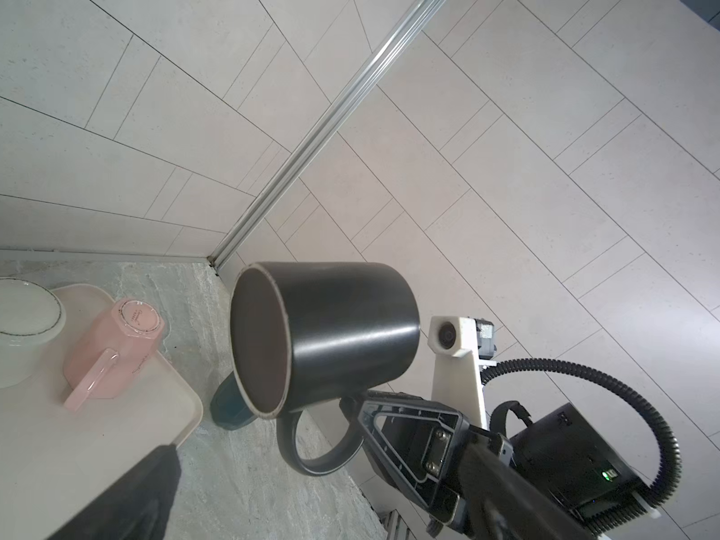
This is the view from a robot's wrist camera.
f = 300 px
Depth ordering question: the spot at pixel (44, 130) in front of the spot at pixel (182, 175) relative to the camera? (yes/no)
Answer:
yes
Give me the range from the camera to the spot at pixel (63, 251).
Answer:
0.45 m
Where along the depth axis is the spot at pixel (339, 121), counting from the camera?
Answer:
0.70 m
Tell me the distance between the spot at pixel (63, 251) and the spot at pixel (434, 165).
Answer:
0.71 m
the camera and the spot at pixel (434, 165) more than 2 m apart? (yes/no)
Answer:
no
